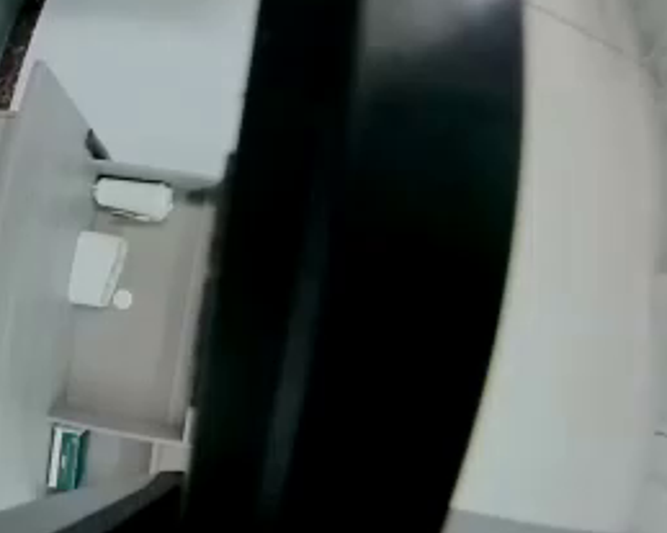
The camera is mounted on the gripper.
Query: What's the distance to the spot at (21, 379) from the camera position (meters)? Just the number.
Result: 0.557
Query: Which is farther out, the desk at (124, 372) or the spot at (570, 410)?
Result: spot at (570, 410)
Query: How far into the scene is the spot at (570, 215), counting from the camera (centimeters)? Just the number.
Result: 132.8
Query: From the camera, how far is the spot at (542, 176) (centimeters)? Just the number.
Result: 130.3
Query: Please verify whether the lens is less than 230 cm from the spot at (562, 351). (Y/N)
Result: Y.
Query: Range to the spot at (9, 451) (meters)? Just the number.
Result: 0.509
